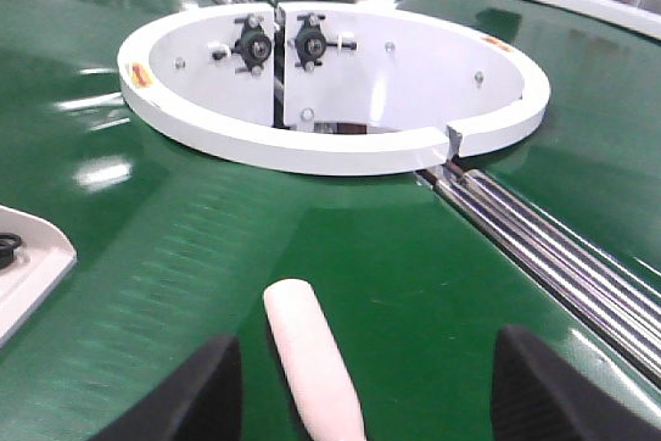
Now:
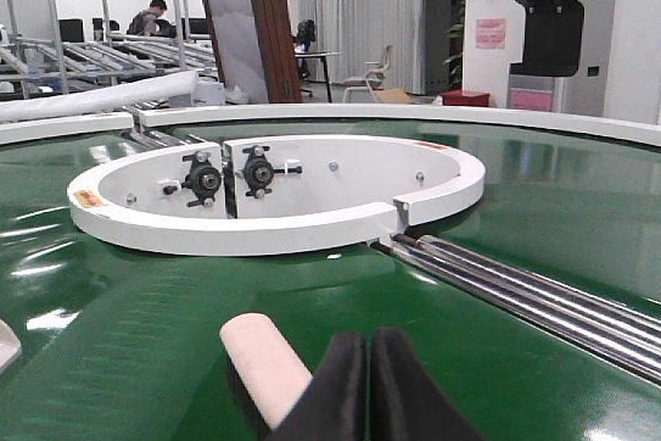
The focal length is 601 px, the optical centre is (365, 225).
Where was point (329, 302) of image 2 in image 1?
[367, 244]
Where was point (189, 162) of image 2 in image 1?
[240, 25]
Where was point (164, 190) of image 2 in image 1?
[214, 55]
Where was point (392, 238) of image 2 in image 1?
[439, 165]
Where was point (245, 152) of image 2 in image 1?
[299, 20]
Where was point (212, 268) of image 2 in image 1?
[257, 181]
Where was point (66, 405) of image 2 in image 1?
[117, 331]
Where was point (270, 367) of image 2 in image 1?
[308, 351]
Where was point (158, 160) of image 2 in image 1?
[210, 22]
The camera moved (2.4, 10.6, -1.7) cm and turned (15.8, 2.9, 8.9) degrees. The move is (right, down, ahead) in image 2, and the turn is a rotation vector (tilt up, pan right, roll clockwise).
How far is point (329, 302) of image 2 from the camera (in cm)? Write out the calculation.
Match in image 1: (367, 244)
Lens distortion: small
Without the rotation = (367, 244) rotated by (-15.8, -2.9, -8.9) degrees = (352, 417)
Shift in y = 417 - 302 = 115 px
Pixels from centre = 417 - 225 = 192 px
Depth = (focal length · move down - pixels from centre · move ahead) / shift = (601 · 10.6 - 192 · (-1.7)) / 115 = (6370.6 - (-326.4)) / 115 = 6697 / 115 = 58.2 cm
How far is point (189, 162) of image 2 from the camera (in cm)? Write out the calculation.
Match in image 1: (240, 25)
Lens distortion: small
Without the rotation = (240, 25) rotated by (-15.8, -2.9, -8.9) degrees = (198, 219)
Shift in y = 219 - 162 = 57 px
Pixels from centre = 219 - 225 = -6 px
Depth = (focal length · move down - pixels from centre · move ahead) / shift = (601 · 10.6 - (-6) · (-1.7)) / 57 = (6370.6 - 10.2) / 57 = 6360.4 / 57 = 111.6 cm
